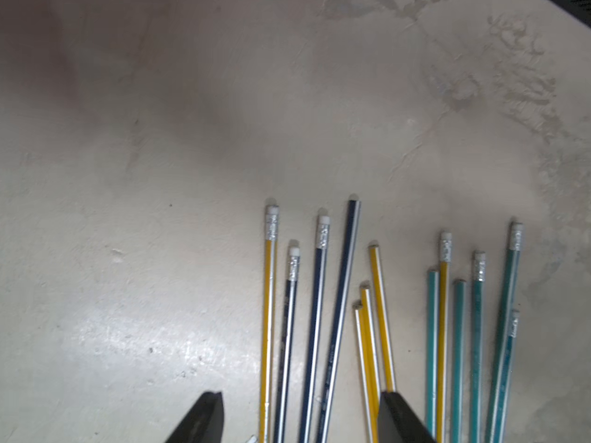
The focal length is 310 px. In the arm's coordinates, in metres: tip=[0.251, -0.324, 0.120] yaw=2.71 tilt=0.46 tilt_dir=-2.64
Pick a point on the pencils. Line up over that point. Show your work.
Pencils: at (386, 347)
Spot straight below the gripper: (258, 304)
Offset right in the image ≈ 0.084 m
Offset up in the image ≈ -0.034 m
Image right, in the arm's axes = (cos(yaw), sin(yaw)) = (cos(2.71), sin(2.71)) = (-0.908, 0.418)
Image up, in the arm's axes = (-sin(yaw), cos(yaw)) = (-0.418, -0.908)
Move = offset right · image right + offset up · image up = 0.084 · (-0.908, 0.418) + (-0.034) · (-0.418, -0.908) = (-0.062, 0.066) m
Target = tip + move = (0.251, -0.324) + (-0.062, 0.066) = (0.189, -0.258) m
Distance to move = √((-0.062)² + 0.066²) = 0.091 m
Lined up to begin with (within 0.02 m)? 0.091 ≥ 0.02, so no
